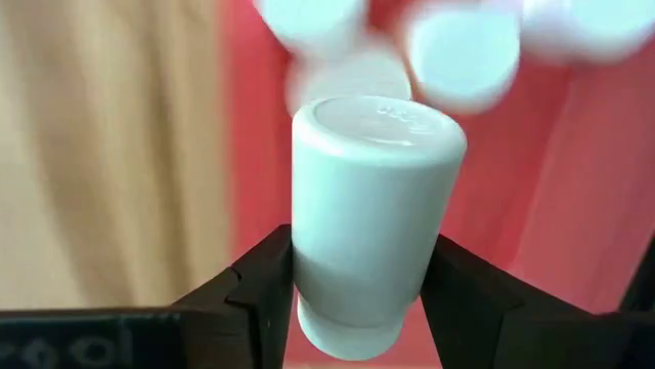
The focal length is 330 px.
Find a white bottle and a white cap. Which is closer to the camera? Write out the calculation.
White bottle: at (381, 147), depth ≈ 6.7 cm
White cap: at (463, 37), depth ≈ 10.6 cm
Depths: 6.7 < 10.6
Closer to the camera: white bottle
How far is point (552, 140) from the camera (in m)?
0.20
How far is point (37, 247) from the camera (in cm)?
22.2
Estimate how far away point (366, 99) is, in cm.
9.2
